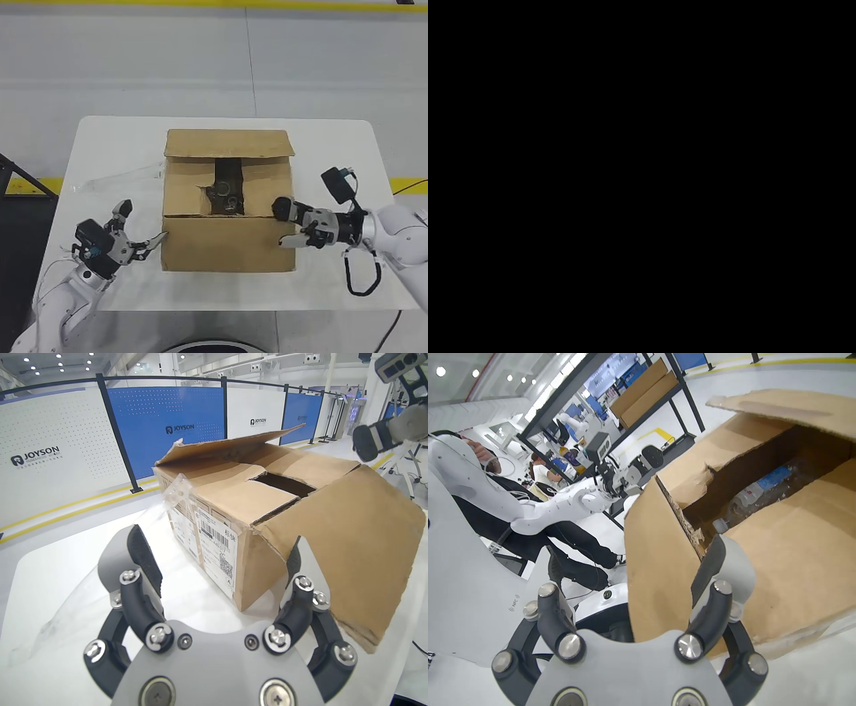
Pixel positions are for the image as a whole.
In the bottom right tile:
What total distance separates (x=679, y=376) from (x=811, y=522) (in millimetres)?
856

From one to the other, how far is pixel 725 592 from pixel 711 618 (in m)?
0.013

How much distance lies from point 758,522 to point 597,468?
14.26 inches

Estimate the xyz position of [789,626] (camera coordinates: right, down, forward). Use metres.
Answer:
(0.099, 0.066, 0.101)

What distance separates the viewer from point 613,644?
6.0 centimetres

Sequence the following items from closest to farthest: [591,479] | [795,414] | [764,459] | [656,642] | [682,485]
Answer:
[656,642]
[795,414]
[682,485]
[764,459]
[591,479]

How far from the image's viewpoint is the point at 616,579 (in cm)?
130.0

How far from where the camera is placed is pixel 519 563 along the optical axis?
1.125m

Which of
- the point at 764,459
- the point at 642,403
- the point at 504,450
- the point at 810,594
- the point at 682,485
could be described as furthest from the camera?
the point at 504,450

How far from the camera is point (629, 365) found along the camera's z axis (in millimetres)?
2765

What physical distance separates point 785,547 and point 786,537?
0.036ft

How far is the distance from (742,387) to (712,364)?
4.982 feet

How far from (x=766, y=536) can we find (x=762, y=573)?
41 millimetres

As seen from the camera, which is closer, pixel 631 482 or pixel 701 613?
pixel 701 613

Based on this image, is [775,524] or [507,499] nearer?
[775,524]

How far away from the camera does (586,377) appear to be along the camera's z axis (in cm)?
74.5

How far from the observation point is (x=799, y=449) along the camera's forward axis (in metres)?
0.264

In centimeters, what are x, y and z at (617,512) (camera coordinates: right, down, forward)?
(-14.5, -9.1, 104.3)

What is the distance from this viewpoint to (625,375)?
9.341 ft

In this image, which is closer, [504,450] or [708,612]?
[708,612]

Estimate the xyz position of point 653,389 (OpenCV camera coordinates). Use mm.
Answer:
(60, -640, 722)

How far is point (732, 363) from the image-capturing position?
232.3 cm

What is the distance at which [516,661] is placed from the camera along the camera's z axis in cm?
6.0
